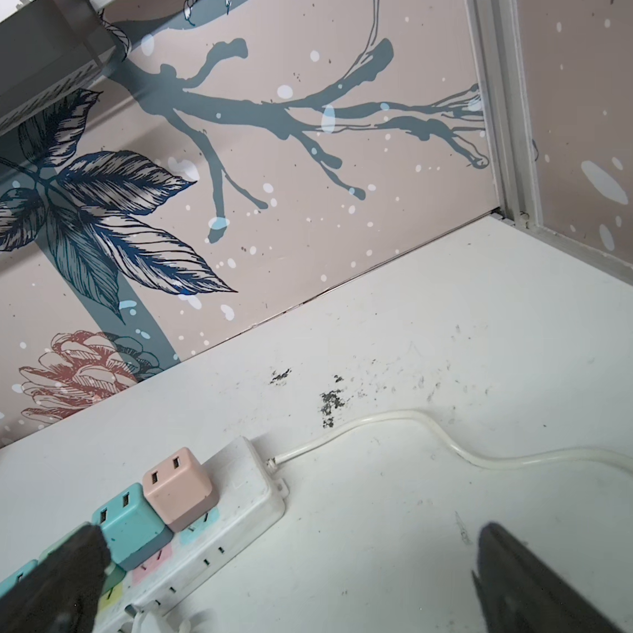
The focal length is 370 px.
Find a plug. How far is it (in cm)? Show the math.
Position in the image: (179, 489)
Opposite edges: (160, 463), (199, 517)
Apparent size = √((199 - 160)² + (517 - 463)²) = 67 px
Physical size ≈ 5.1 cm
Depth = focal length × physical size / apparent size = 370 × 5.1 / 67 = 28.2 cm
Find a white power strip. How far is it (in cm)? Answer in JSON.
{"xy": [249, 510], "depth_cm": 28.4}
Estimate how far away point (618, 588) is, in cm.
18.5
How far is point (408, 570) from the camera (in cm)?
23.2
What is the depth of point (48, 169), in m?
0.507
